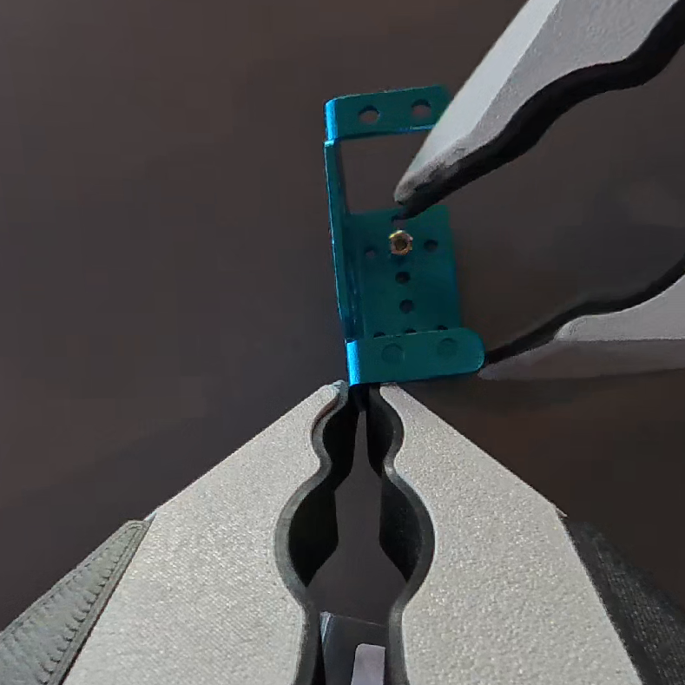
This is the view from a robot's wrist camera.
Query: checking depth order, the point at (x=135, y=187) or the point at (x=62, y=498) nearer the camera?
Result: The point at (x=62, y=498)
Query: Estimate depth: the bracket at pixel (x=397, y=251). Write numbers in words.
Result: Sixteen centimetres
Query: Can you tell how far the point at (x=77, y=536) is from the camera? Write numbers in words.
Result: Sixteen centimetres
